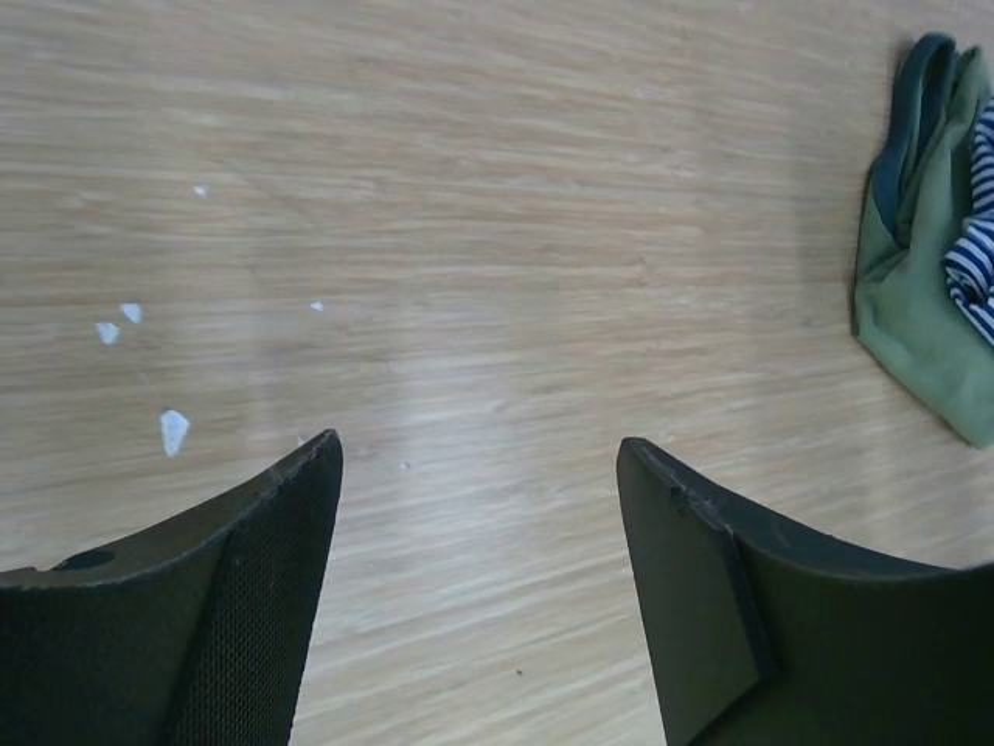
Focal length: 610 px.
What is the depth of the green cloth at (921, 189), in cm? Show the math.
True span ≈ 25.7 cm
Endpoints: (920, 41), (924, 403)
Span in the image = √((924 − 920)² + (403 − 41)²) = 362 px
Distance = focal length × true span / span in the image = 610 × 25.7 / 362 = 43.3 cm
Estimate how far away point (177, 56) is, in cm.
22.2
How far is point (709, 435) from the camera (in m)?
0.352
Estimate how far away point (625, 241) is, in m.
0.321
